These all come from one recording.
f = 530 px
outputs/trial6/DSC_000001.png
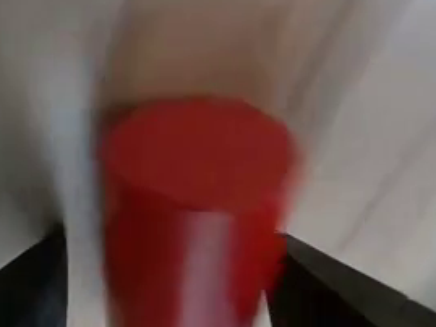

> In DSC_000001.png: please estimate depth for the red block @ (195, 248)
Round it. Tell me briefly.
Roughly 3 inches.
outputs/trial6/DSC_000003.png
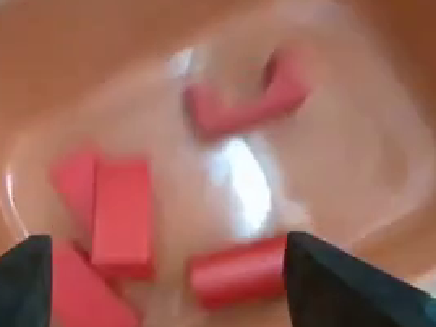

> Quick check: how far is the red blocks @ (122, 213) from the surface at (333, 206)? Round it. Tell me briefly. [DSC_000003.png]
~4 inches
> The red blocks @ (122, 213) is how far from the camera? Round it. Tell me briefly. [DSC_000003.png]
The depth is 10 inches.
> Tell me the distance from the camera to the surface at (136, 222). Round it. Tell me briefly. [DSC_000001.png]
Around 3 inches.
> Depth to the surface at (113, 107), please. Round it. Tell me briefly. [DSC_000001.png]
I'd say 4 inches.
